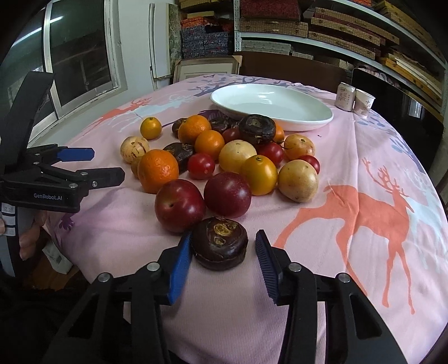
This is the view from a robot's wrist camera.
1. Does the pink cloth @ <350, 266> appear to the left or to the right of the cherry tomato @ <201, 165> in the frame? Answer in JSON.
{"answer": "right"}
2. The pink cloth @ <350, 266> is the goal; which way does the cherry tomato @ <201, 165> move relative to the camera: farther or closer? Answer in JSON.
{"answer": "closer"}
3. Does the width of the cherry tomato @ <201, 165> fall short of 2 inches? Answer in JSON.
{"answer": true}
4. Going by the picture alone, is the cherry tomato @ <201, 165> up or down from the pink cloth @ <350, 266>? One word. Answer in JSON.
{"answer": "up"}
